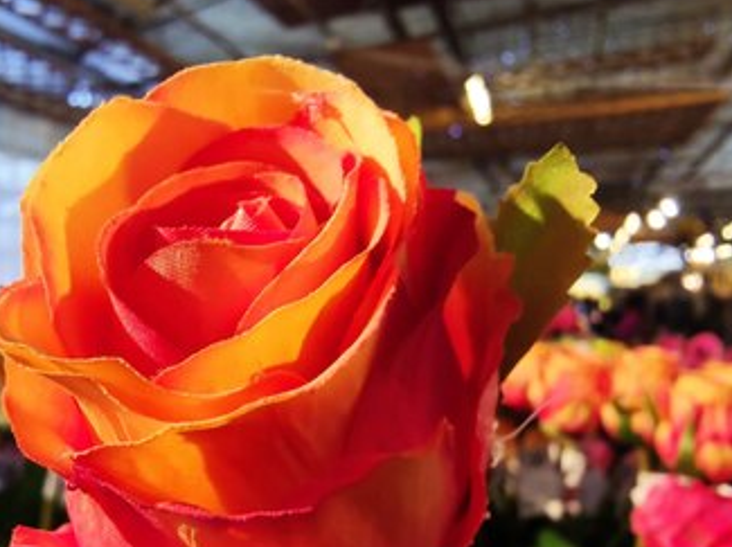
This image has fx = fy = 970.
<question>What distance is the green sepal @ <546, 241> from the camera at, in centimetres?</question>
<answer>~14.2 centimetres</answer>
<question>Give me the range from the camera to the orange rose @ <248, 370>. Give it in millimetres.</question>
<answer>~130 millimetres</answer>
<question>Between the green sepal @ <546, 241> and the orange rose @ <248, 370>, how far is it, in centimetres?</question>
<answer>~4.8 centimetres</answer>
